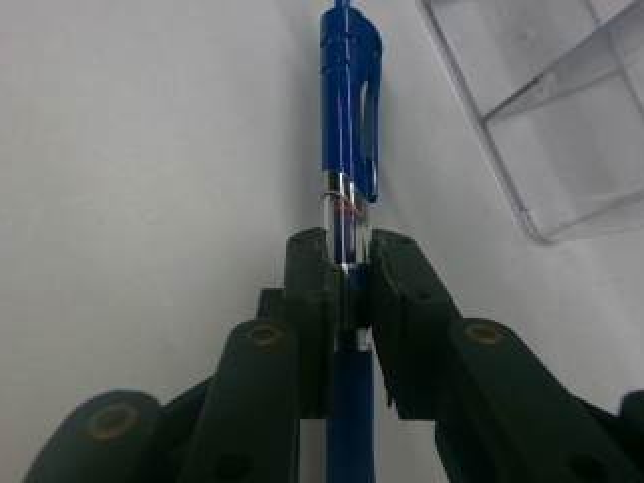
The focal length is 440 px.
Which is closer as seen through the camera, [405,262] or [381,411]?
[405,262]

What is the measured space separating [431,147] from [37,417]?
5.05 inches

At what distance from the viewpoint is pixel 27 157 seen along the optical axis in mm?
112

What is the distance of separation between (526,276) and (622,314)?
3.3 centimetres

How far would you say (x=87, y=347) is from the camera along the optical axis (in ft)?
0.356

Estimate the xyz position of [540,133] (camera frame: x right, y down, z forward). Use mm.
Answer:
(68, -34, 138)

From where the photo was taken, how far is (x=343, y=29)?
94 millimetres

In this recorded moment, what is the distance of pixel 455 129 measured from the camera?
0.134m

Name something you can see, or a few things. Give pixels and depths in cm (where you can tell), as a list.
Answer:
- blue pen [347,111]: 9.5 cm
- clear organizer [588,121]

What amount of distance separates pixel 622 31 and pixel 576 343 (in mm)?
105

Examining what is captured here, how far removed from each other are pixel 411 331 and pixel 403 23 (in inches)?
4.16

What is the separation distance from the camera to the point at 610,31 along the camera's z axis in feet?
0.483

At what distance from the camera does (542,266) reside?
133mm

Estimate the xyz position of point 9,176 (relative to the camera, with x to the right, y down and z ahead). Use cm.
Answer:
(-8.2, -1.7, 11.0)

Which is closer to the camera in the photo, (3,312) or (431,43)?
(3,312)

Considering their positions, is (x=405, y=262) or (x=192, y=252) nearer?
(x=405, y=262)

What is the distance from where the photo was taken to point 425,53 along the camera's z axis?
0.446 ft

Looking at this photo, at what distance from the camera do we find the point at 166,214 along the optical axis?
0.381 feet
